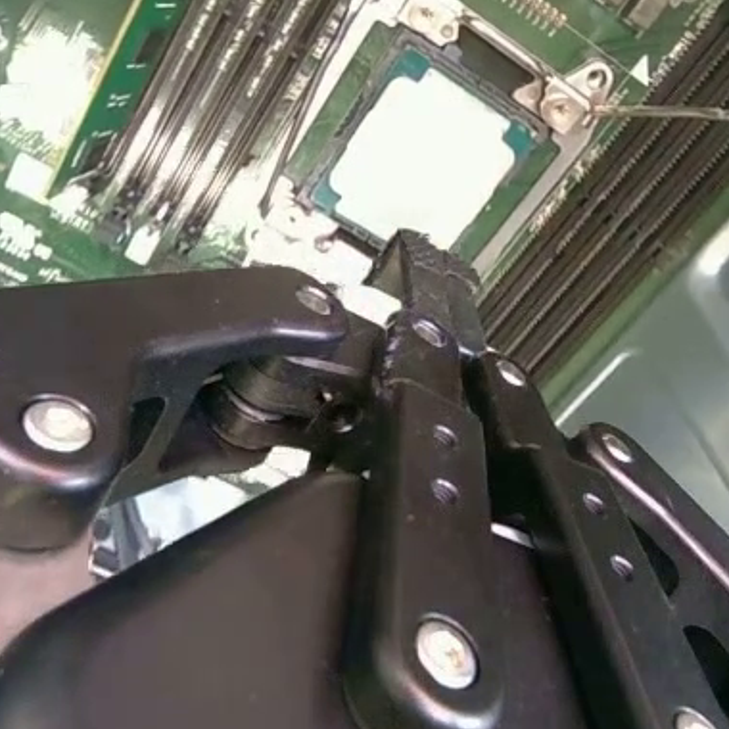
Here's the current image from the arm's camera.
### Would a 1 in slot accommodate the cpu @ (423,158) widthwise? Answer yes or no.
no

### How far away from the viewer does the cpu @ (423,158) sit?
21.9 cm

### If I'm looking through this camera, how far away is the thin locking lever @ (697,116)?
20.5 cm

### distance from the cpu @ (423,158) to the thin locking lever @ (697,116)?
7.5 cm

